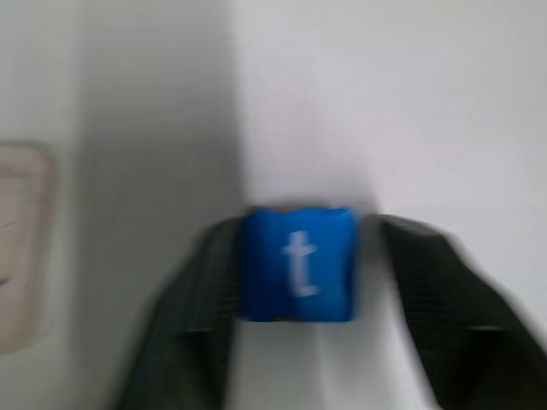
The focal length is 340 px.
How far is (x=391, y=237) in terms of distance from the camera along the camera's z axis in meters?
0.094

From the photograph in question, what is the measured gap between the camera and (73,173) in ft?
0.393

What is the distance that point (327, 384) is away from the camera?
0.346ft

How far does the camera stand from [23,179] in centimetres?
11.7

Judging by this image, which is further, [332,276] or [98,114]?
[98,114]

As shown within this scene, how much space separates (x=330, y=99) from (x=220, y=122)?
41 millimetres

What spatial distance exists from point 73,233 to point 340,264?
9.0cm

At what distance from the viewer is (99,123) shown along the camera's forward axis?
12.5 cm

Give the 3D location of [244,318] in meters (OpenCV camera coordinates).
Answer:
(-0.007, 0.032, 0.096)

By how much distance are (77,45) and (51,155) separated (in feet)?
0.153

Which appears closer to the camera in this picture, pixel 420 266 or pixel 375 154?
pixel 420 266

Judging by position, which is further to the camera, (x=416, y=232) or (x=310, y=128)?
(x=310, y=128)

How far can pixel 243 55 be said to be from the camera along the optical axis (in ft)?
0.421

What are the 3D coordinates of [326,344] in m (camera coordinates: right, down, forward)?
(0.019, 0.045, 0.108)

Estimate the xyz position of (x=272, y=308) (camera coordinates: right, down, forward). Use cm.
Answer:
(0.1, 2.9, 9.4)

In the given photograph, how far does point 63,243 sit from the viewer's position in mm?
115

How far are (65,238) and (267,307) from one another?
0.246 ft

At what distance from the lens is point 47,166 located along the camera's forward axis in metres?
0.119

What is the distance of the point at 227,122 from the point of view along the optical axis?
0.406ft

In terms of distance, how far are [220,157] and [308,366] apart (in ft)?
0.250
